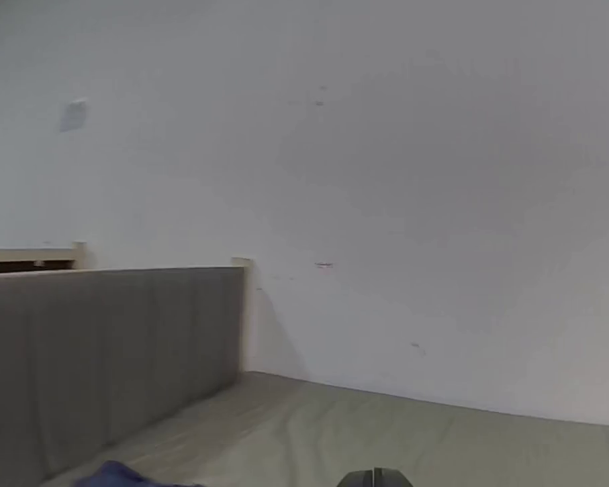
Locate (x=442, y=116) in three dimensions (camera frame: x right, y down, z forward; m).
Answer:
(0.411, -0.413, 1.116)

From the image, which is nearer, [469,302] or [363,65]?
[469,302]

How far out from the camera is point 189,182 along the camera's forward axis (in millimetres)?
1383

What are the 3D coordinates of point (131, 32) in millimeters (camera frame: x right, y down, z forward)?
(-834, -1011, 1554)

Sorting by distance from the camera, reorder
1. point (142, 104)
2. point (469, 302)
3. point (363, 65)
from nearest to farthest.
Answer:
point (469, 302)
point (363, 65)
point (142, 104)

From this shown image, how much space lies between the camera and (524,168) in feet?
3.365

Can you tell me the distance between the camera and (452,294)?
1074 millimetres

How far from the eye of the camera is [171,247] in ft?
4.575

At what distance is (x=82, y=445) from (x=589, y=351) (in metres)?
1.352

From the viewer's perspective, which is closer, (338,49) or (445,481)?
(445,481)

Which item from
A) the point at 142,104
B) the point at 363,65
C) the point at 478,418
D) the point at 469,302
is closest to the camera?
the point at 478,418

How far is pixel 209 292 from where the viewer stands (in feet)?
3.322

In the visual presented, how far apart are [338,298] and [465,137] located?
2.111ft

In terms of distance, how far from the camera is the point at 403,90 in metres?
1.159

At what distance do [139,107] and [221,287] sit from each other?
0.943 meters

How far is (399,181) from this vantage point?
1.146m

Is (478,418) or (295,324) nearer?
(478,418)

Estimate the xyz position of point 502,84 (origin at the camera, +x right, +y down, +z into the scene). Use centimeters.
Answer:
(59.9, -53.7, 105.9)

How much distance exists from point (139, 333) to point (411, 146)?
0.917 metres

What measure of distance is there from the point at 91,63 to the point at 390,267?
1.732 metres

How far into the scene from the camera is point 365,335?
1150 mm

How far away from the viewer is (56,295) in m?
0.559

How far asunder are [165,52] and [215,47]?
25.8cm
